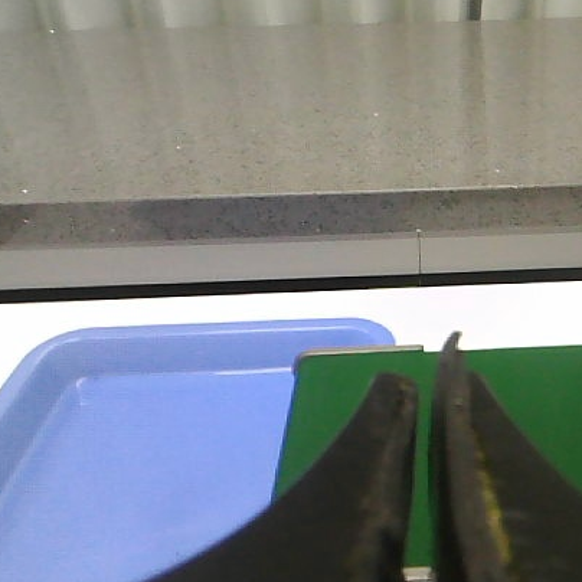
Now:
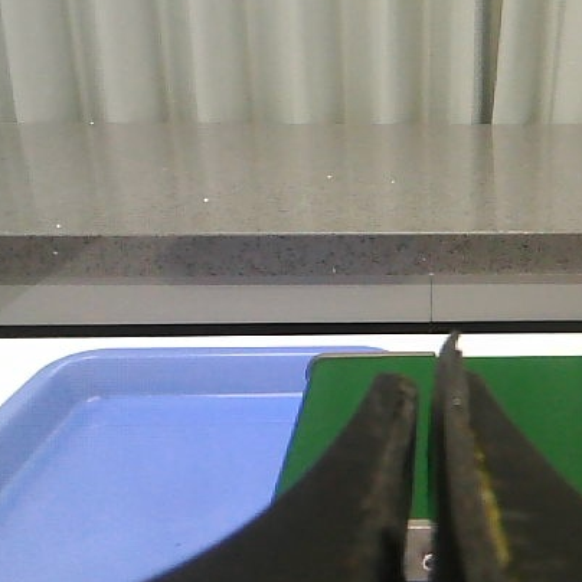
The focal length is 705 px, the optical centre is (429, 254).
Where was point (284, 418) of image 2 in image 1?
[279, 400]
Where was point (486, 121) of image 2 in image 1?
[474, 17]
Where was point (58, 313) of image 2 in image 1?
[37, 278]
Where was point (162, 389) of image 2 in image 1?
[150, 368]
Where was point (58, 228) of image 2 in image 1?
[25, 194]
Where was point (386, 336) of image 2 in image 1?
[374, 292]
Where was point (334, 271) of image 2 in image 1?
[318, 230]
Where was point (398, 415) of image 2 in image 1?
on the gripper
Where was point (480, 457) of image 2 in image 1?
on the gripper
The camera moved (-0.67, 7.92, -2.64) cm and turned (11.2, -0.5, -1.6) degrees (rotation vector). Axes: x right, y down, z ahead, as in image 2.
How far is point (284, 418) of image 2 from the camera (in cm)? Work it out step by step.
Match in image 1: (279, 400)
Lens distortion: small
Corrected for the turn = (279, 400) rotated by (-11.2, 0.5, 1.6) degrees = (270, 547)
Shift in y = 547 - 418 = 129 px
Pixels from centre = 547 - 254 = 293 px
Depth = (focal length * move down - pixels from centre * move ahead) / shift = (705 * 7.92 - 293 * (-2.64)) / 129 = (5583.6 - (-773.52)) / 129 = 6357.12 / 129 = 49.3 cm
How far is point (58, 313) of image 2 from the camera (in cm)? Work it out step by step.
Match in image 1: (37, 278)
Lens distortion: small
Corrected for the turn = (37, 278) rotated by (-11.2, 0.5, 1.6) degrees = (33, 407)
Shift in y = 407 - 313 = 94 px
Pixels from centre = 407 - 254 = 153 px
Depth = (focal length * move down - pixels from centre * move ahead) / shift = (705 * 7.92 - 153 * (-2.64)) / 94 = (5583.6 - (-403.92)) / 94 = 5987.52 / 94 = 63.7 cm
